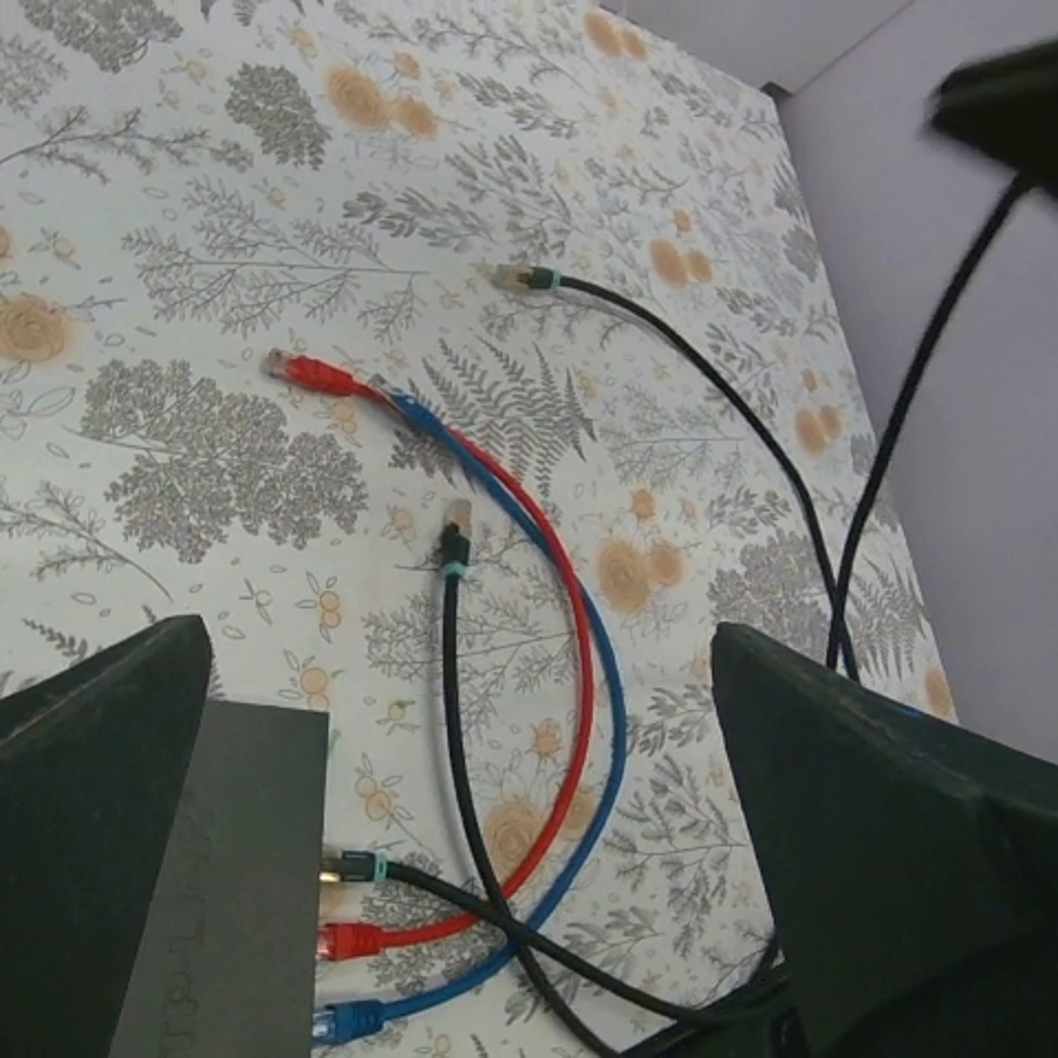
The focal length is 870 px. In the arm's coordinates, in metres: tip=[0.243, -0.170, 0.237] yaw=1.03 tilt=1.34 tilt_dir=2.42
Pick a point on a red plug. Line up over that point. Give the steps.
Red plug: at (342, 942)
Going straight down, the gripper lands at: (84, 773)
Offset right in the picture ≈ 0.100 m
Offset up in the picture ≈ -0.056 m
Picture right, in the arm's axes = (cos(yaw), sin(yaw)) = (cos(1.03), sin(1.03)) = (0.515, 0.857)
Picture up, in the arm's axes = (-sin(yaw), cos(yaw)) = (-0.857, 0.515)
Move = offset right × picture right + offset up × picture up = 0.100 × (0.515, 0.857) + (-0.056) × (-0.857, 0.515) = (0.099, 0.057) m
Target = tip + move = (0.243, -0.170) + (0.099, 0.057) = (0.342, -0.113) m
Distance to move = √(0.099² + 0.057²) = 0.114 m
Lined up before the move (within 0.02 m)? 0.114 ≥ 0.02, so no
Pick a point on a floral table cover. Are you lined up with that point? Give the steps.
Floral table cover: at (65, 210)
Going straight down, the gripper lands at: (84, 773)
Offset right in the picture ≈ -0.049 m
Offset up in the picture ≈ 0.228 m
Picture right, in the arm's axes = (cos(yaw), sin(yaw)) = (cos(1.03), sin(1.03)) = (0.515, 0.857)
Picture up, in the arm's axes = (-sin(yaw), cos(yaw)) = (-0.857, 0.515)
Move = offset right × picture right + offset up × picture up = -0.049 × (0.515, 0.857) + 0.228 × (-0.857, 0.515) = (-0.221, 0.075) m
Target = tip + move = (0.243, -0.170) + (-0.221, 0.075) = (0.022, -0.095) m
Distance to move = √((-0.221)² + 0.075²) = 0.233 m
Lined up (within 0.02 m)? 0.233 ≥ 0.02, so no
